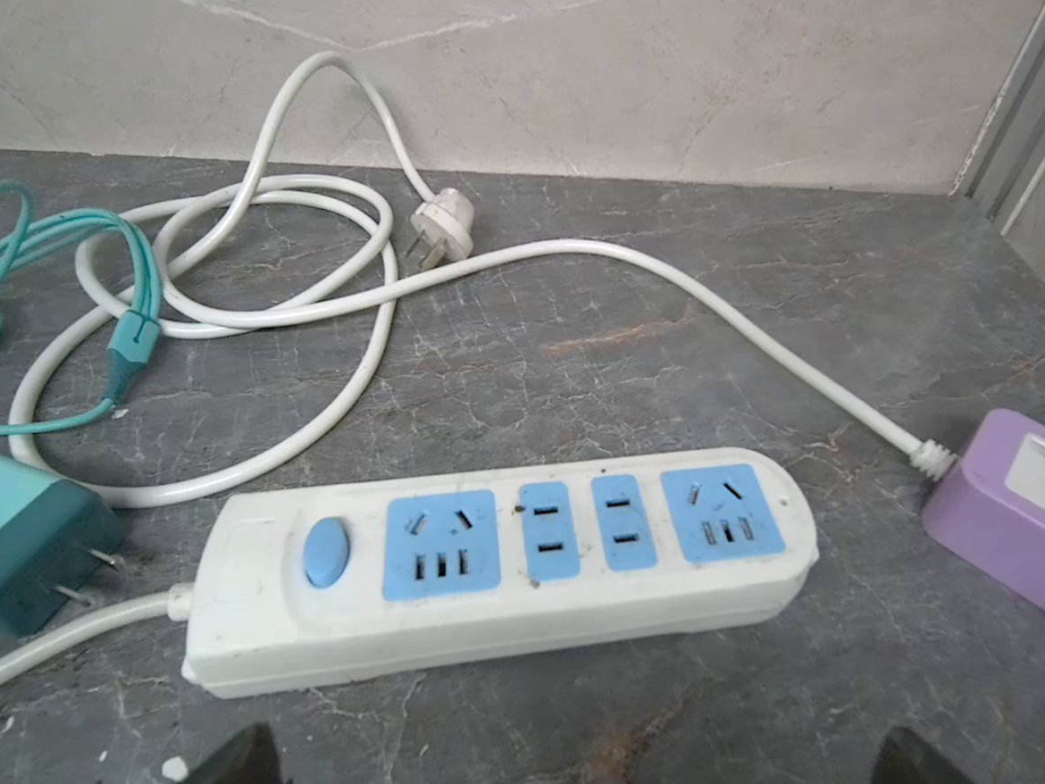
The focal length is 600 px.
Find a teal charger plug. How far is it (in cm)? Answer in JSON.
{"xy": [7, 533], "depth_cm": 18.1}
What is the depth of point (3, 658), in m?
0.18
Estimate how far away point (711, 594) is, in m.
0.18
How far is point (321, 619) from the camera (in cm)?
16.9
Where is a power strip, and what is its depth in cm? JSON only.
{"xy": [353, 581], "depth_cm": 17.7}
